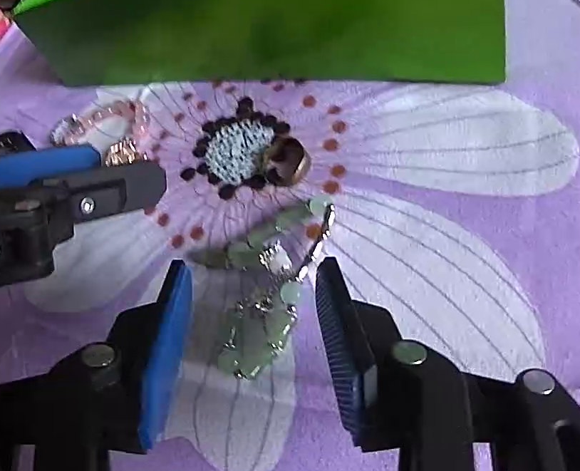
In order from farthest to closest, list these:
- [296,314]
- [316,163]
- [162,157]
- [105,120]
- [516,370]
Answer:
[105,120]
[162,157]
[316,163]
[296,314]
[516,370]

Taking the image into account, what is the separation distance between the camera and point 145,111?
222mm

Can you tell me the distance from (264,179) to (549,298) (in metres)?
0.12

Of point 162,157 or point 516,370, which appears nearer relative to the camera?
point 516,370

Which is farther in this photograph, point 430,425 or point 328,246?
point 328,246

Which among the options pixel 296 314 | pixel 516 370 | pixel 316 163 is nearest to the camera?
pixel 516 370

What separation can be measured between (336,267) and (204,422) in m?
0.07

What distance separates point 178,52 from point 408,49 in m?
0.11

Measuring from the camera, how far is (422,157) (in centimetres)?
15.5

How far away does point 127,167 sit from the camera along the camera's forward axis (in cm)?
14.8

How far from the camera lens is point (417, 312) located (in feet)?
0.43

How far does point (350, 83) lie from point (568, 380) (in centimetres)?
14.6

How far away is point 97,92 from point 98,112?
25mm

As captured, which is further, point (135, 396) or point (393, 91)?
point (393, 91)

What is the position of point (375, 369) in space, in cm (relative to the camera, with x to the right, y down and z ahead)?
(1.7, 2.6, 8.2)

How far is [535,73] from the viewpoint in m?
0.15

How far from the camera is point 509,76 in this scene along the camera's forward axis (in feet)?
0.51

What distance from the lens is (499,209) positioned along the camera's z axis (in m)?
0.14

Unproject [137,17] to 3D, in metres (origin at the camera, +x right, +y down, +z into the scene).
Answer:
(-0.073, -0.103, 0.183)

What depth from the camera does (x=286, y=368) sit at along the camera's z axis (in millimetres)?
136

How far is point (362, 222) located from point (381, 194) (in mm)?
13

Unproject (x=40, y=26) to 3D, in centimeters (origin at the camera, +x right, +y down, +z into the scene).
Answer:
(-15.0, -12.1, 21.0)

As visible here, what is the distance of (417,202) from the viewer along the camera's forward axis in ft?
0.48
